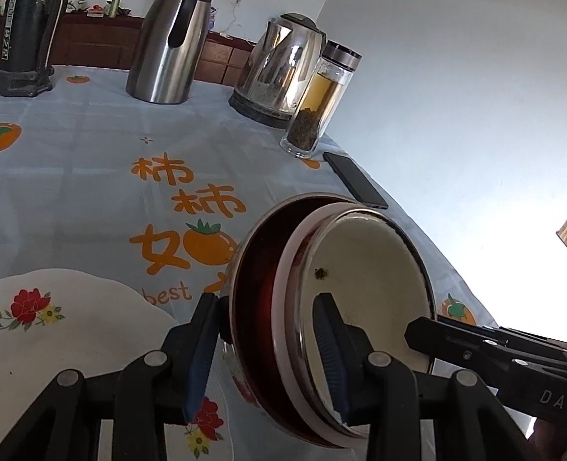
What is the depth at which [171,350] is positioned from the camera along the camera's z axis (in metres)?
0.082

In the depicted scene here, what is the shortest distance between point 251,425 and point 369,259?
134 mm

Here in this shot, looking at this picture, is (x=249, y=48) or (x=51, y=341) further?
(x=249, y=48)

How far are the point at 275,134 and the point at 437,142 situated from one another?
4.331ft

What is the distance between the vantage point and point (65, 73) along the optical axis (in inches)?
17.66

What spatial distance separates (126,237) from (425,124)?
5.758 ft

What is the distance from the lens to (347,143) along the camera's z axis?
6.966 feet

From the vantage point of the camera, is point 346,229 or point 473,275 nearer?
point 346,229

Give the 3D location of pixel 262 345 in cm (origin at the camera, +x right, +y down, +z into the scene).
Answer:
(-0.7, 4.1, 10.2)

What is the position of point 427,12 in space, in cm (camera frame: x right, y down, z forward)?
(96.0, -138.8, 140.6)

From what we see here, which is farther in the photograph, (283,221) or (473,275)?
(473,275)

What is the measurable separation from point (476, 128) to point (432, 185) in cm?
42.4

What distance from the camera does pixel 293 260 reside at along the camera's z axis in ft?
0.366

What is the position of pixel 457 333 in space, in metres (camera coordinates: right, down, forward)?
(0.091, 0.053, 0.132)

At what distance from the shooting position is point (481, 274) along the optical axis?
130.4 cm

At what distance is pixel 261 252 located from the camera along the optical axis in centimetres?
11.8

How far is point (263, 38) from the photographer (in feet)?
1.737

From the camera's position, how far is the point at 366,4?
1.816 meters

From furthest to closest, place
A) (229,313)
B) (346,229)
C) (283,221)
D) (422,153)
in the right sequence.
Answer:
(422,153), (346,229), (283,221), (229,313)

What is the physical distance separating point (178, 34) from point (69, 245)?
1.209 feet

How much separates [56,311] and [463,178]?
1.692 meters

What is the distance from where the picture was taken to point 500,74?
1118 millimetres

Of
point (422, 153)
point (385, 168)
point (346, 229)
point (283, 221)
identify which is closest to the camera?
point (283, 221)
